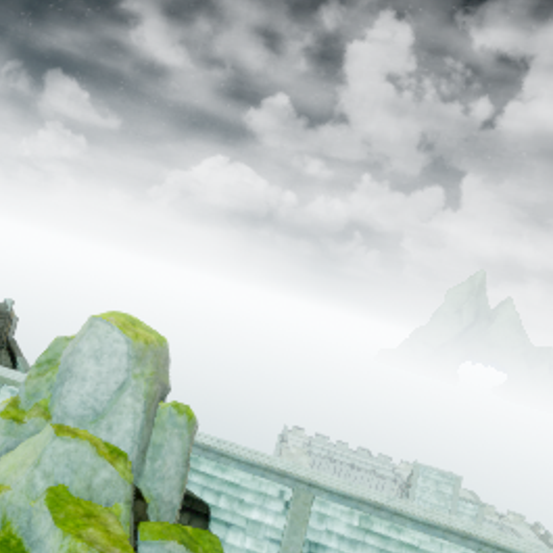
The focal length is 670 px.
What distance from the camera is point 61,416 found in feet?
46.3

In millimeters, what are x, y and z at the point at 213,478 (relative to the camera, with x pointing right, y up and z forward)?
(-2374, -7169, 23440)

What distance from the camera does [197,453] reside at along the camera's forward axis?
23861mm

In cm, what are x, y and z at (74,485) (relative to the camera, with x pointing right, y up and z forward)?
(-371, -383, 1155)

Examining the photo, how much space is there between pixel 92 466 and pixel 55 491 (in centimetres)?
83

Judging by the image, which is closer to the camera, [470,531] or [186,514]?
[186,514]

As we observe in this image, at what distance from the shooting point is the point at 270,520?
22879 millimetres

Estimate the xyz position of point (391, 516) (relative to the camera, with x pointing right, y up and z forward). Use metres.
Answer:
(3.51, -8.10, 23.71)

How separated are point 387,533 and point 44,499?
15.2m

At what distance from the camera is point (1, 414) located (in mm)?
14115

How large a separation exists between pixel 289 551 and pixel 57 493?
12.7 metres

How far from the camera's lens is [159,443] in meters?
14.4

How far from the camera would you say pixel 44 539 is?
33.9ft

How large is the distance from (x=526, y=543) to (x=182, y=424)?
14.6 metres

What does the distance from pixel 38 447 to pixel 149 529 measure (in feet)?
8.77

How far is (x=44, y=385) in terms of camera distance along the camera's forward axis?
1500 cm

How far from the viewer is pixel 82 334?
14636mm

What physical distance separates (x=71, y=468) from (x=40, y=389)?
3891 millimetres

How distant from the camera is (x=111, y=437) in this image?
1386 cm
